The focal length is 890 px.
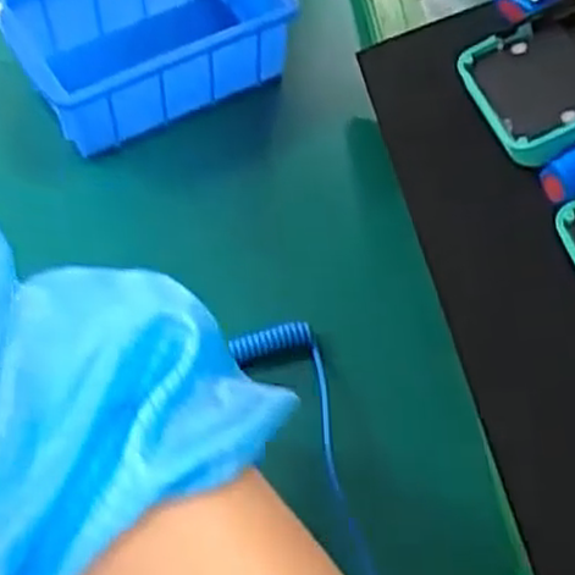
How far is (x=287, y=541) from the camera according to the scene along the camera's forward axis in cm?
26.3

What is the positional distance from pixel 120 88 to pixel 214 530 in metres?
0.253

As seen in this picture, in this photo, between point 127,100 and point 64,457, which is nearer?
point 64,457

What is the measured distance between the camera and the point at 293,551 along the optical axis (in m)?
0.262

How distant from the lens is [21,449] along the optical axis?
0.760ft

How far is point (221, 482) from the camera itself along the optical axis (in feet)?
0.810

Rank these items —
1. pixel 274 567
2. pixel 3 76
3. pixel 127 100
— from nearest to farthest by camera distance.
pixel 274 567 → pixel 127 100 → pixel 3 76

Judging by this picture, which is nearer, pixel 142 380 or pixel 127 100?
pixel 142 380

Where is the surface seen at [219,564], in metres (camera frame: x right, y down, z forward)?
(-0.019, 0.076, 0.245)

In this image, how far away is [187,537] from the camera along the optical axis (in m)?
0.244

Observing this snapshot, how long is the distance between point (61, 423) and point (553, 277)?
253mm

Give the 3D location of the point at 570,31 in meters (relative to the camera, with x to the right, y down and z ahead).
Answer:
(0.136, -0.123, 0.426)

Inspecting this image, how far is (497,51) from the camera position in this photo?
0.432 m

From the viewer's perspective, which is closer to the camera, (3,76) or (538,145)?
(538,145)

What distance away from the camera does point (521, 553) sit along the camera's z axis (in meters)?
0.364

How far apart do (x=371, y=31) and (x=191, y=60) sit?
0.412 feet

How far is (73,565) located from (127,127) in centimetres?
28.1

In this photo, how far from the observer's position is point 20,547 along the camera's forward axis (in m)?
0.226

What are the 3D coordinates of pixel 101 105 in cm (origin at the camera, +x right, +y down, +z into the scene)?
(-9.2, -9.0, 43.4)

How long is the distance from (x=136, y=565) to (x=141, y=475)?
0.032 meters

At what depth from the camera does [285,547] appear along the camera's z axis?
0.260 m

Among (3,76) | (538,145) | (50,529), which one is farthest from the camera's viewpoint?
(3,76)
